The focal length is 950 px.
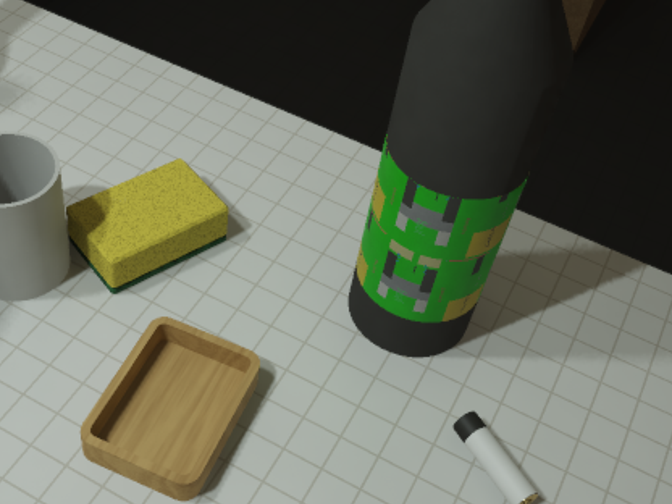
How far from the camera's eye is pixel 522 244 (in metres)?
0.752

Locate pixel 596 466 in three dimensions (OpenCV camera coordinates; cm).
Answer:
(16.8, 13.9, 62.5)

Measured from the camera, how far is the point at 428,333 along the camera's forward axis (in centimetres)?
64.3

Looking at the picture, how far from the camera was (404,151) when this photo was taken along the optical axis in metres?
0.548

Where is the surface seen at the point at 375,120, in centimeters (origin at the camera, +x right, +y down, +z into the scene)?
(7.7, -25.9, 188.0)

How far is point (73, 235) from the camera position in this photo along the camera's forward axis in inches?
26.56

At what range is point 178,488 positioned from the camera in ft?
1.816

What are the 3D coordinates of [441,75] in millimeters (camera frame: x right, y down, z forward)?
(55, -92, 498)

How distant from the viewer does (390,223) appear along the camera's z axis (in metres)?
0.588

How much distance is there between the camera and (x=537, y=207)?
1774 millimetres

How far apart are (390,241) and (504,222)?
70 mm

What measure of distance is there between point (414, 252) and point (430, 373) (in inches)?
4.25

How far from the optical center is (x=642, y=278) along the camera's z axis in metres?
0.745

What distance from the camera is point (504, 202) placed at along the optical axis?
56.3 cm
